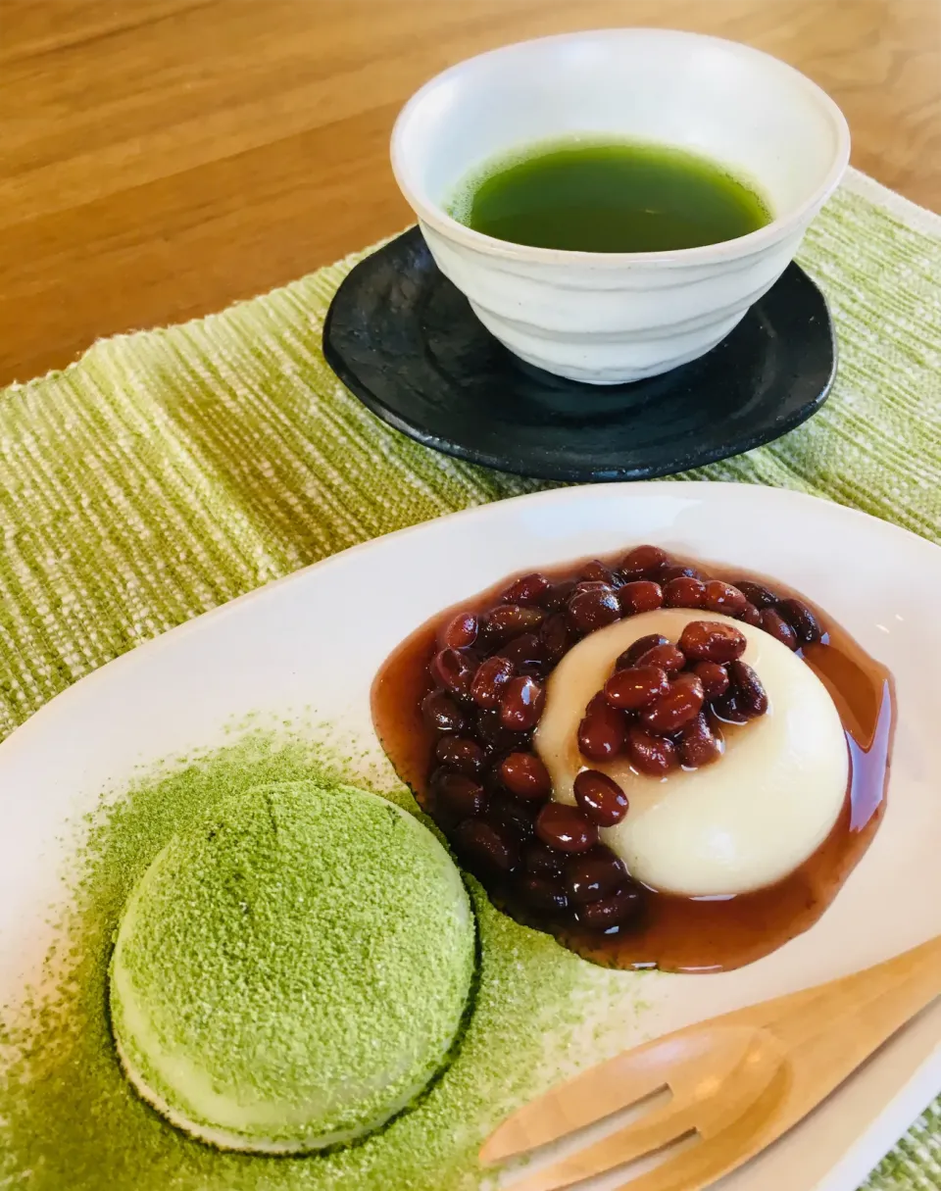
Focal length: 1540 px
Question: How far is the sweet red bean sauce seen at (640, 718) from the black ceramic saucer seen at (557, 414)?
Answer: 8.6 centimeters.

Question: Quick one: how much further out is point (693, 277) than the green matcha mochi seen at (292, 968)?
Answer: 4.6 centimeters.

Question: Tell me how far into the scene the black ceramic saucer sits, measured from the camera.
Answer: 34.4 centimeters.

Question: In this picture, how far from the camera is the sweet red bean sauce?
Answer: 28.6 centimeters.

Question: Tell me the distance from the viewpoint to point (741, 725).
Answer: 29.3 centimeters.

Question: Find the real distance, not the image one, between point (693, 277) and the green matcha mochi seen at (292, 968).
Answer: 15.5 centimeters.

